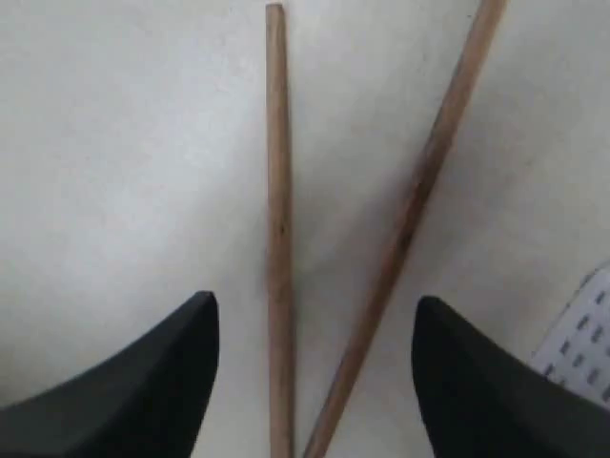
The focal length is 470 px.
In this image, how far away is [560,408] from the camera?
2.72 inches

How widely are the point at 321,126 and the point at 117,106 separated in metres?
0.06

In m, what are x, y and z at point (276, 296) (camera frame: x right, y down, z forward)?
(-0.009, 0.028, 0.150)

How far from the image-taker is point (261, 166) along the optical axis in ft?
0.46

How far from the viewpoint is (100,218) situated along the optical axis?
0.15 m

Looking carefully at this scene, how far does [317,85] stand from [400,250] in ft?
0.18

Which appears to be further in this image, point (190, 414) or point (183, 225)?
point (183, 225)

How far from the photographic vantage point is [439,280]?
0.14 m

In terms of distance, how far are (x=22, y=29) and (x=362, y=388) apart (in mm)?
153

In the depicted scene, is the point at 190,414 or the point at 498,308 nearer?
the point at 190,414

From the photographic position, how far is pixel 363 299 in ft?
0.49

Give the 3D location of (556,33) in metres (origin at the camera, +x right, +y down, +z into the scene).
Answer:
(0.067, -0.047, 0.127)

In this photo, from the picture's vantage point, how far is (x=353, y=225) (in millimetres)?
143

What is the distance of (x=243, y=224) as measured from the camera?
0.14 meters

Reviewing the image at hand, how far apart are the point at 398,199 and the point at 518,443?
0.273 feet

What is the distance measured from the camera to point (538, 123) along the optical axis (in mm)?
132

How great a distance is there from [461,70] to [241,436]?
0.449ft

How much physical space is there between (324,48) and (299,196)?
4.3 cm

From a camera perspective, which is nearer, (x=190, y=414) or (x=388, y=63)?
(x=190, y=414)

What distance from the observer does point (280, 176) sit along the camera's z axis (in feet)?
0.46

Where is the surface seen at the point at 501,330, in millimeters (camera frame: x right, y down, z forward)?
(61, 37, 146)
